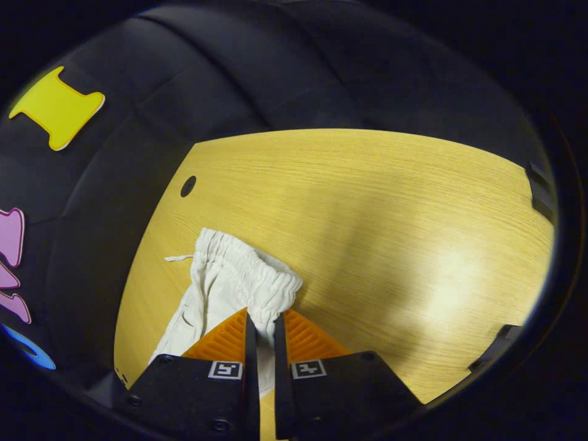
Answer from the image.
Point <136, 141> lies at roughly 29.3cm from the camera.
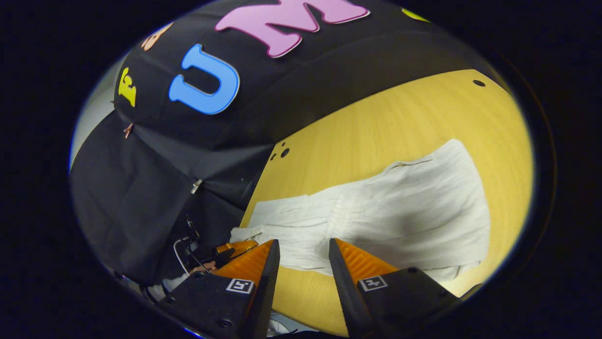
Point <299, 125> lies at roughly 62.8cm from the camera.
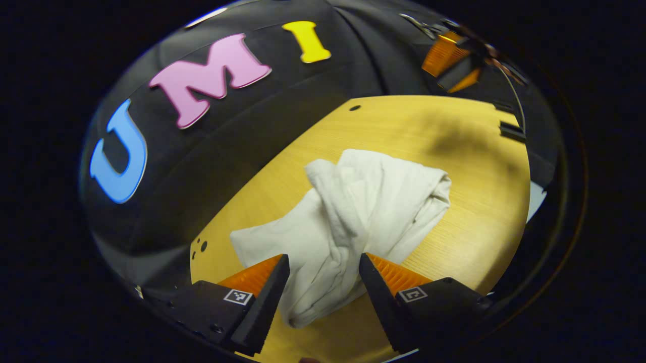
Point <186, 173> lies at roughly 38.5cm from the camera.
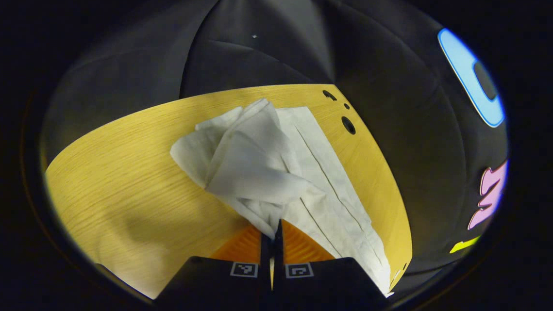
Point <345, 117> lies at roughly 36.9cm from the camera.
